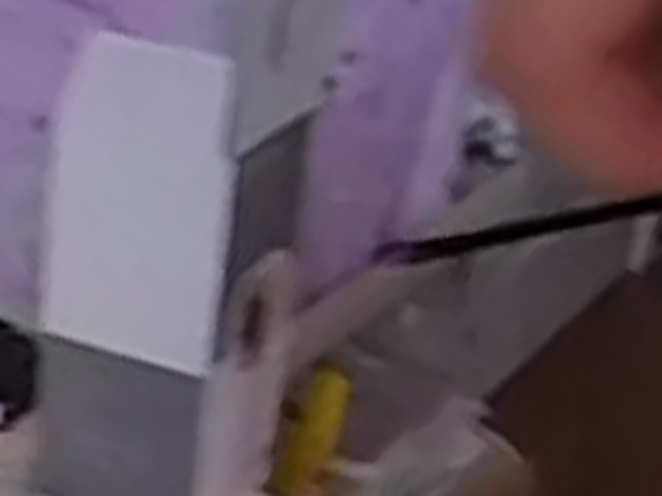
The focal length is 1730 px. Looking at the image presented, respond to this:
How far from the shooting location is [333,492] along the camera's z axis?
1.097 meters

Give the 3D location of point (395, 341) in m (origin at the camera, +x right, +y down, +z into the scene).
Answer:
(0.045, 0.065, 1.221)

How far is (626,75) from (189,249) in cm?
33.2

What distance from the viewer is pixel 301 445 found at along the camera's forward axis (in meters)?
1.095

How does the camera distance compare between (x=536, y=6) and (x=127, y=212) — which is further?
(x=127, y=212)

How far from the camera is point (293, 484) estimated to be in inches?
43.78

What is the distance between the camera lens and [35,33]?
70.2 cm

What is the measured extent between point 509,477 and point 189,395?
119.2 centimetres

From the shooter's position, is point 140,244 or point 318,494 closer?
point 140,244

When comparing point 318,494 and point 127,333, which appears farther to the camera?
point 318,494

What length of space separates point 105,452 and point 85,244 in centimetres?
8.0

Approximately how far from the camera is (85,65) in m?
0.537

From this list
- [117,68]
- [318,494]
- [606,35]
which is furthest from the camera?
[318,494]

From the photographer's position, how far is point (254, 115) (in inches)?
22.15

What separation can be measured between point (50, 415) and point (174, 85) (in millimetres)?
141

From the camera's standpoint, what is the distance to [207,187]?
0.539 m

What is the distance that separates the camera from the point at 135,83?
0.530 metres

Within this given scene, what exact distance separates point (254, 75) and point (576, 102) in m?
0.333

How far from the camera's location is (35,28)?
0.701 metres

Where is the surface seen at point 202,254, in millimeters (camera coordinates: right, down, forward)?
(-41, 2, 545)

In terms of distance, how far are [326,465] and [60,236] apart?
55.0 centimetres

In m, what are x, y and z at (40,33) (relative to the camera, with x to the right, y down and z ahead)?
(-0.118, -0.087, 0.700)

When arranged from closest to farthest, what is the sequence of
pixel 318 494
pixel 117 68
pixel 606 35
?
pixel 606 35
pixel 117 68
pixel 318 494
